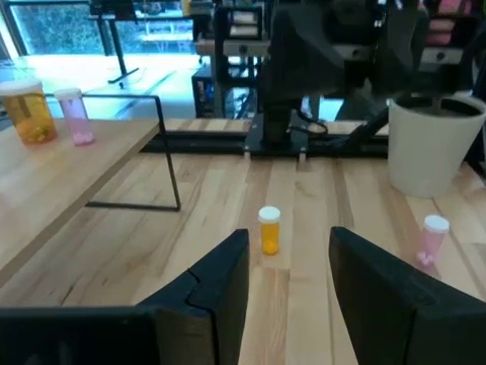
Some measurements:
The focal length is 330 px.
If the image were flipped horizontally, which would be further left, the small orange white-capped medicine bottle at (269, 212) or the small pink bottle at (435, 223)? the small pink bottle
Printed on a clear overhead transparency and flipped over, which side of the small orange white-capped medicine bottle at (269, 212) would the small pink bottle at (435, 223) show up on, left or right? left
